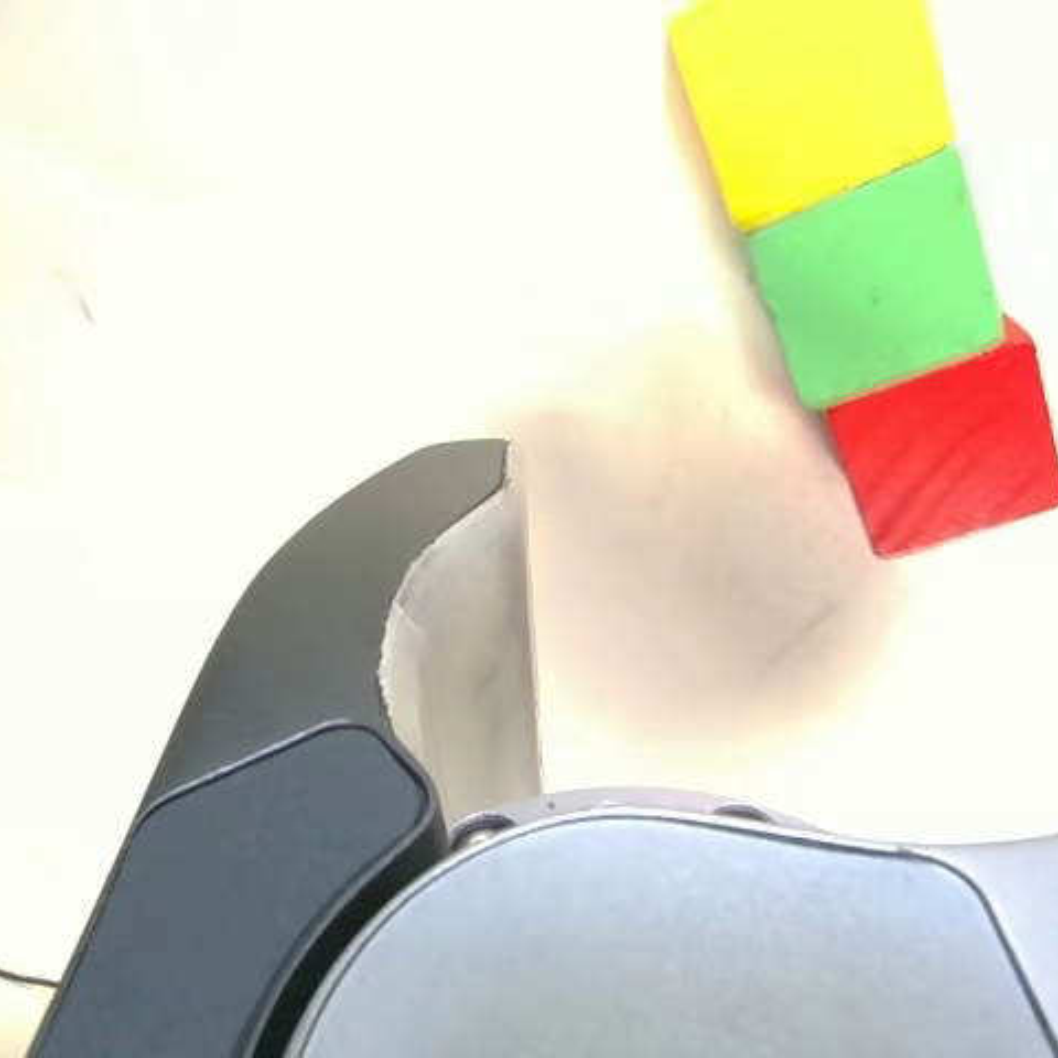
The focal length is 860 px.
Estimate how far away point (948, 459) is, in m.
0.181
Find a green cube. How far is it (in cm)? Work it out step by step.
Location: (876, 276)
Endpoints: (849, 192), (914, 375)
Size in the image = √((914 − 849)² + (375 − 192)²) = 194 px
Real size ≈ 3.9 cm
Depth = focal length × real size / size in the image = 860 × 3.9 / 194 = 17.3 cm
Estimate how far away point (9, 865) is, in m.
0.379
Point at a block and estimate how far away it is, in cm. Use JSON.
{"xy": [948, 452], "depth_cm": 18.1}
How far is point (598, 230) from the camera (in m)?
0.206
